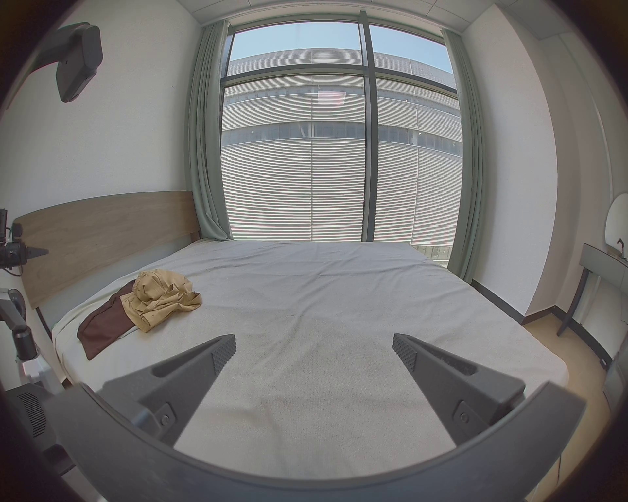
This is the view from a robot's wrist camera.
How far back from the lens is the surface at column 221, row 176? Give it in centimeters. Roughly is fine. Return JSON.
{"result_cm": 131}
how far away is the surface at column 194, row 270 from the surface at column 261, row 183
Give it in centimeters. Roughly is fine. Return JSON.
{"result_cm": 97}
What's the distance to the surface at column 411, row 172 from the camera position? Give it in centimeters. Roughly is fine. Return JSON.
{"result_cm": 130}
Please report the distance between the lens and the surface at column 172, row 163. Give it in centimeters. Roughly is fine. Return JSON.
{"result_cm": 112}
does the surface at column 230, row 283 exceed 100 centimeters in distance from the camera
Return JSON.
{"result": false}
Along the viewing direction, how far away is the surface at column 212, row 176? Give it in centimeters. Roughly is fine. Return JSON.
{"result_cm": 128}
